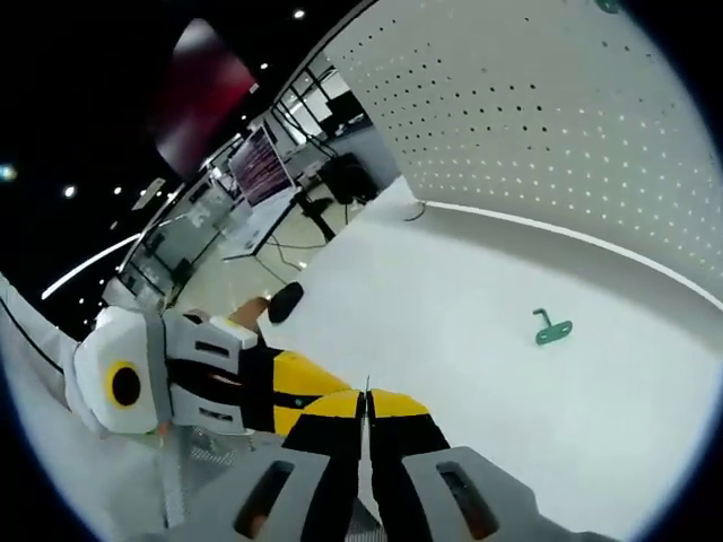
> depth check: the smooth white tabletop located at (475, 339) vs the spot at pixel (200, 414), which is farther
smooth white tabletop located at (475, 339)
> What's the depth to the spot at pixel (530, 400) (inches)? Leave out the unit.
6.6
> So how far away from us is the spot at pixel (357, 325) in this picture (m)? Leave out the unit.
0.354
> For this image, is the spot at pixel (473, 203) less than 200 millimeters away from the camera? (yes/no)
No.
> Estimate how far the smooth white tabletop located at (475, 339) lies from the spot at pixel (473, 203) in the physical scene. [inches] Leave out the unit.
9.3
